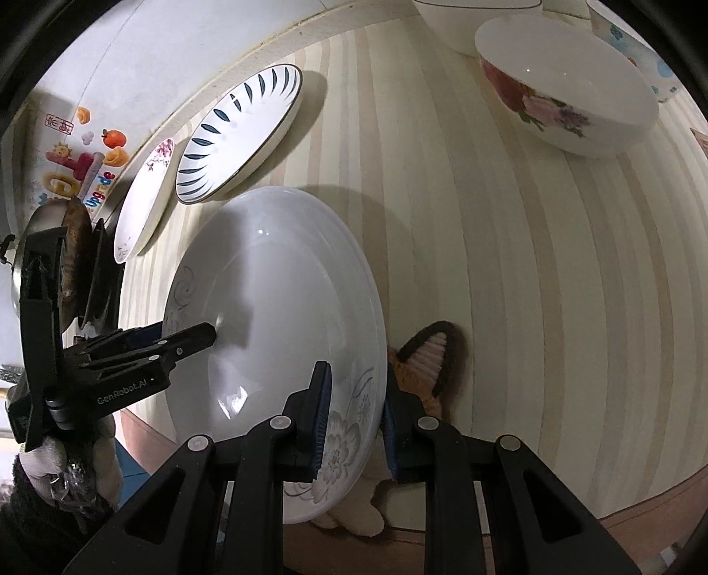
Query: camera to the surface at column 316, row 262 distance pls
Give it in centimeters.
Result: 14.3 cm
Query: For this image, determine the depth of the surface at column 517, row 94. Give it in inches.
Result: 3.4 in
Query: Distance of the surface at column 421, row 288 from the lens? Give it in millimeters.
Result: 141 mm
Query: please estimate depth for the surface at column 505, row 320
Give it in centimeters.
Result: 12.1 cm
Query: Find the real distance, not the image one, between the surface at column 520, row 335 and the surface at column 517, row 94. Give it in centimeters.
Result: 12.1 cm
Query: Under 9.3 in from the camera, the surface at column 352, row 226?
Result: yes
